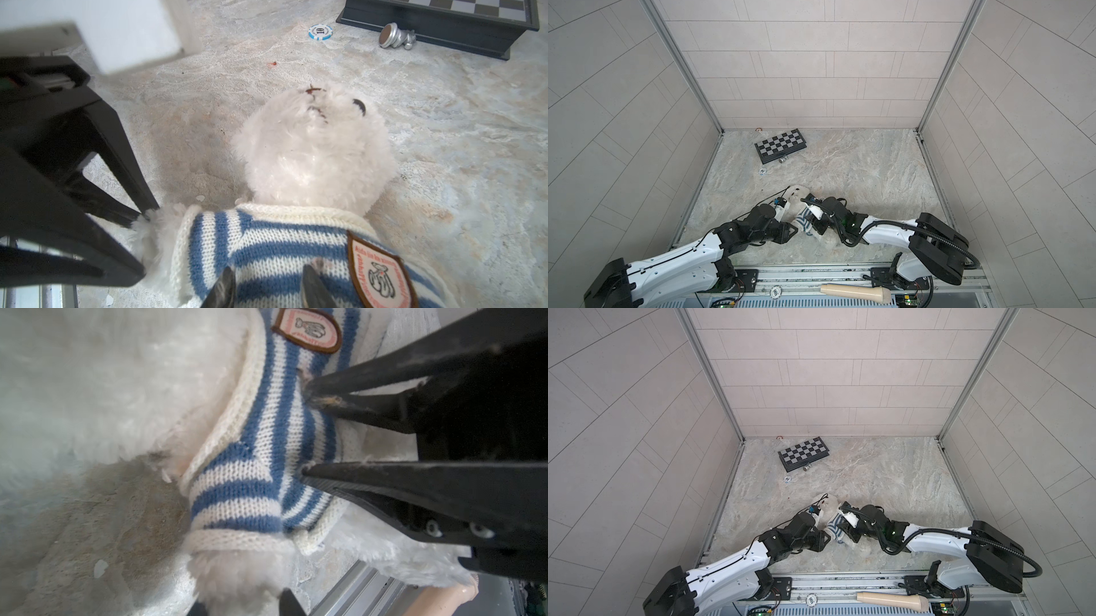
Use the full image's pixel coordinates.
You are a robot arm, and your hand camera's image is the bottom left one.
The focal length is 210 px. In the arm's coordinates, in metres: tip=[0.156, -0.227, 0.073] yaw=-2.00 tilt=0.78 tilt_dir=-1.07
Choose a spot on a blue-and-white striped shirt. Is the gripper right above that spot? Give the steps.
Blue-and-white striped shirt: at (268, 440)
Going straight down, the gripper lands at: (242, 602)
Gap right in the image ≈ 0.005 m
Gap up in the image ≈ 0.065 m
Image right, in the arm's axes = (cos(yaw), sin(yaw)) = (cos(-2.00), sin(-2.00)) = (-0.416, -0.909)
Image up, in the arm's axes = (-sin(yaw), cos(yaw)) = (0.909, -0.416)
Move = gap right × image right + gap up × image up = 0.005 × (-0.416, -0.909) + 0.065 × (0.909, -0.416) = (0.057, -0.032) m
Goal = tip + move = (0.156, -0.227) + (0.057, -0.032) = (0.213, -0.259) m
Length of the move = √(0.057² + (-0.032)²) = 0.065 m
Lined up (within 0.02 m)? 0.065 ≥ 0.02, so no
